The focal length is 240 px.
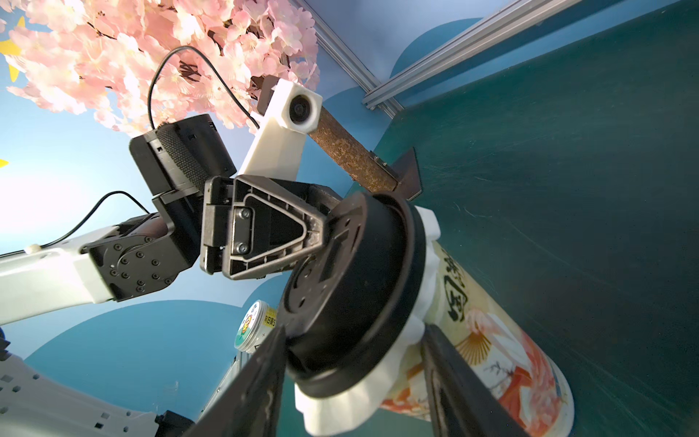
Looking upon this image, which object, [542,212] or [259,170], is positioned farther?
[542,212]

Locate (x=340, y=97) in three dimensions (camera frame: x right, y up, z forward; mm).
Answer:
(-24, 298, 714)

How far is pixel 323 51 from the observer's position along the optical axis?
682mm

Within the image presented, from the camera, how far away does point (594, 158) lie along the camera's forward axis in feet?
0.730

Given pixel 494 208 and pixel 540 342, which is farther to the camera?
pixel 494 208

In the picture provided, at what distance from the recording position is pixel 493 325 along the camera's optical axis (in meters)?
0.118

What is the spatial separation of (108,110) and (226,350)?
62.9cm

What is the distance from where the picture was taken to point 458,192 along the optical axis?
0.335m

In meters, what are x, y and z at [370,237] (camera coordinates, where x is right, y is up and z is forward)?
(0.008, -0.011, 0.096)

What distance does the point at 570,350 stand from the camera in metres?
0.170

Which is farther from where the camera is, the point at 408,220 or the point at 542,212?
the point at 542,212

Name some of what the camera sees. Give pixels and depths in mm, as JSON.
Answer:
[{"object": "black lid", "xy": [351, 296], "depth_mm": 89}, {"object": "leak-proof paper", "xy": [336, 410], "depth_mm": 86}]

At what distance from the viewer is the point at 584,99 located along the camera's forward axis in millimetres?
263

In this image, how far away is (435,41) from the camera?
0.507 metres

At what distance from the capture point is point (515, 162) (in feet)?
0.945

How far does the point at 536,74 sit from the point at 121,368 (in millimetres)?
1039

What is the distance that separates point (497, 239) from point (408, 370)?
21.1cm

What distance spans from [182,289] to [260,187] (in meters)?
0.653
